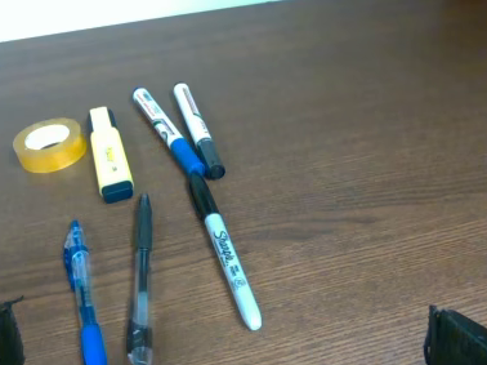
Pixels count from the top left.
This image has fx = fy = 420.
How wide is the yellow tape roll at (48, 145), so I know how far to open the claw? Roughly is fine.
To fit around the yellow tape roll at (48, 145), the fingers should spread 0.05 metres.
